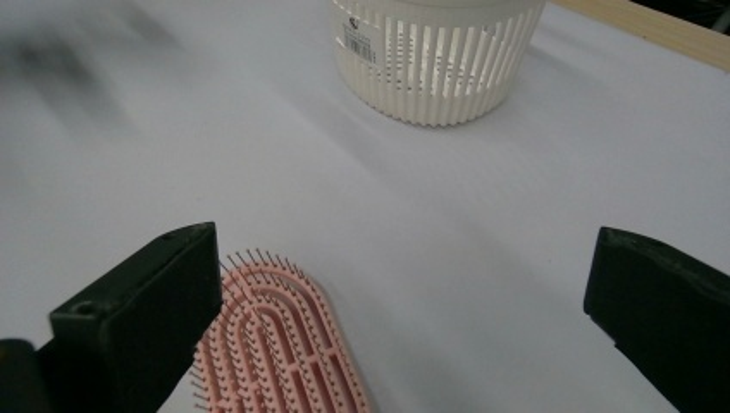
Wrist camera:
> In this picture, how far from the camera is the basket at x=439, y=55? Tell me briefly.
That's 22.7 cm.
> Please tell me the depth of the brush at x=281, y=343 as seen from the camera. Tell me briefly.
About 18.5 cm.
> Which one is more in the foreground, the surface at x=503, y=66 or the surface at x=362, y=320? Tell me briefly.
The closer one is the surface at x=362, y=320.
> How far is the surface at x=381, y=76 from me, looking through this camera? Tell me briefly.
The depth is 25.1 cm.
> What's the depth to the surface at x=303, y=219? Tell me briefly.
Close to 24.0 cm.
